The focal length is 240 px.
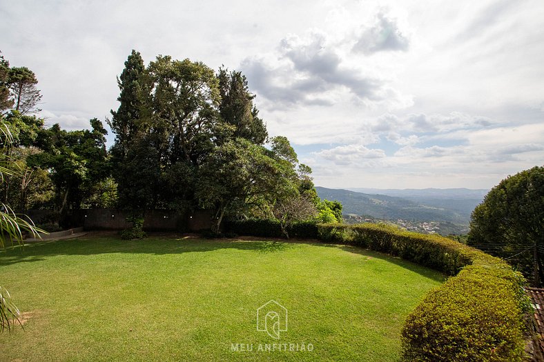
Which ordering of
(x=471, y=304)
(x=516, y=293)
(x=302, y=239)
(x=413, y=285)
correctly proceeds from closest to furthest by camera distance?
(x=471, y=304) → (x=516, y=293) → (x=413, y=285) → (x=302, y=239)

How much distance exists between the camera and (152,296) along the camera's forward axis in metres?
5.86

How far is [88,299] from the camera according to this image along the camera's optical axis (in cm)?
571

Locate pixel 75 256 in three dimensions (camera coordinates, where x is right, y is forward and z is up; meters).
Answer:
(-7.78, 9.59, -2.98)

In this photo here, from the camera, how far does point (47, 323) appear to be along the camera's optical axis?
184 inches

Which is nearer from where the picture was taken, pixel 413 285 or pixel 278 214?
pixel 413 285

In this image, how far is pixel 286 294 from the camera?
19.4ft

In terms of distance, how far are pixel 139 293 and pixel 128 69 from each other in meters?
16.6

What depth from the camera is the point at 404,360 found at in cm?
304

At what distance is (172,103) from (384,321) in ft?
47.8

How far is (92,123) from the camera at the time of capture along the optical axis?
1634cm

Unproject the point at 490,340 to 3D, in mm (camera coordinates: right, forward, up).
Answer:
(2470, 2736, -1803)

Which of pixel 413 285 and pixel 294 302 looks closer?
pixel 294 302

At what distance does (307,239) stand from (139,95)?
13.3 metres

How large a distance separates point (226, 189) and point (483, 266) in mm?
10859

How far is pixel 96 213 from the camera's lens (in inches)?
648

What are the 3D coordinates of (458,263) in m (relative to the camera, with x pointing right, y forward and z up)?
(5.79, 7.50, -2.55)

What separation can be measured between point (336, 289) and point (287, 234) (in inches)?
320

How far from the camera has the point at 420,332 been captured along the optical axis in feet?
9.89

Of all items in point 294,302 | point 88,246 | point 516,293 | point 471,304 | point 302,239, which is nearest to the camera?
point 471,304

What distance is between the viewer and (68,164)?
13625 mm

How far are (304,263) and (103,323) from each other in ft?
19.9

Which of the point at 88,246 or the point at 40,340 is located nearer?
the point at 40,340
